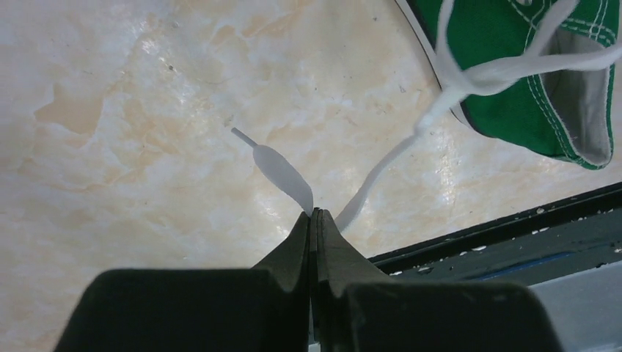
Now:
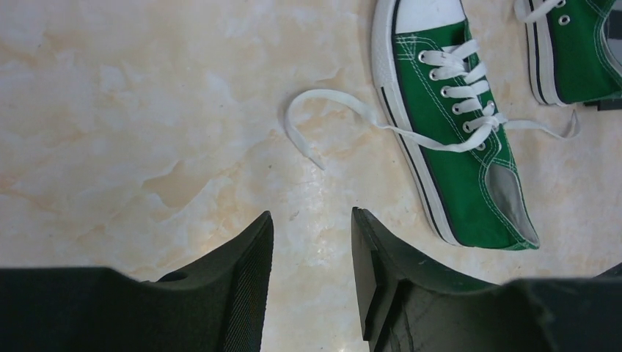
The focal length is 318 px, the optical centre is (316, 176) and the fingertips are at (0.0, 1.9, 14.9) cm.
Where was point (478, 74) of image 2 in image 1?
out of view
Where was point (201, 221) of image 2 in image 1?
[121, 141]
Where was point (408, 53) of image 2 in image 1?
out of view
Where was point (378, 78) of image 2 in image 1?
out of view
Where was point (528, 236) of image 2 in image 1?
[594, 147]
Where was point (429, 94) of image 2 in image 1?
out of view
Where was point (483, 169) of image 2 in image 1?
[531, 32]
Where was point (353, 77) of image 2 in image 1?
out of view
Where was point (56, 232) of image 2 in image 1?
out of view
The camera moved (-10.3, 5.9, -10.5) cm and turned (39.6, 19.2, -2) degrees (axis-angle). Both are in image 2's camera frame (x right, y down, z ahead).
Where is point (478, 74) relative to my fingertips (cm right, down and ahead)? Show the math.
Same point in image 1: out of view, so can't triangulate
Estimated depth ≈ 25.3 cm
Right of the camera ≈ 13.1 cm
Down from the camera ≈ -8.2 cm
Offset = (right, down, depth) - fingertips = (13.1, -8.2, 25.3) - (0.0, 1.9, 14.9) = (13.1, -10.1, 10.4) cm
If I closed now, would that point be between the fingertips? no
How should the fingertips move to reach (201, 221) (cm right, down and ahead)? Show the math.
Same point in image 1: (121, 141)
Lens distortion: small
Corrected for the turn = (121, 141) rotated by (-39.6, -19.2, 2) degrees = (-155, 409)
Disparity in x = -155 - 201 = -356 px
Pixels from centre = -155 - 316 = -471 px
Depth = (focal length * move right - pixels from centre * move ahead) / disparity = (318 * (-10.3) - (-471) * (-10.5)) / (-356) = (-3275.4 - 4945.5) / (-356) = -8220.9 / (-356) = 23.1 cm
Right of the camera = (x - centre x) * depth / focal length = (201 - 316) * 23.1 / 318 = -8.4 cm
Down from the camera = (y - centre y) * depth / focal length = (221 - 176) * 23.1 / 318 = 3.3 cm
Offset = (right, down, depth) - fingertips = (-8.4, 3.3, 23.1) - (0.0, 1.9, 14.9) = (-8.4, 1.4, 8.2) cm
If I closed now, would that point be between the fingertips? no
